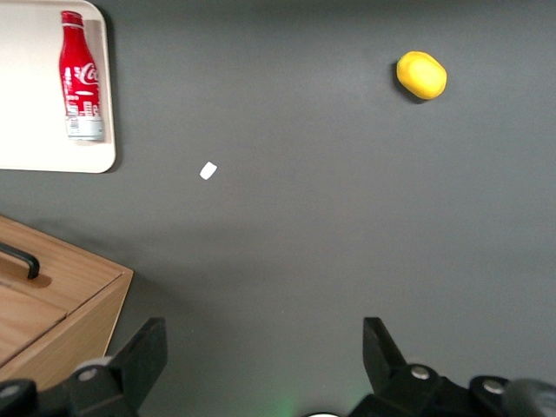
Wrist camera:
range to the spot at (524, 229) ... 574 millimetres
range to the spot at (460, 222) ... 574 millimetres
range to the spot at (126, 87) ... 544 millimetres
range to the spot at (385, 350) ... 109 millimetres
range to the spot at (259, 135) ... 553 millimetres
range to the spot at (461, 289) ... 602 millimetres
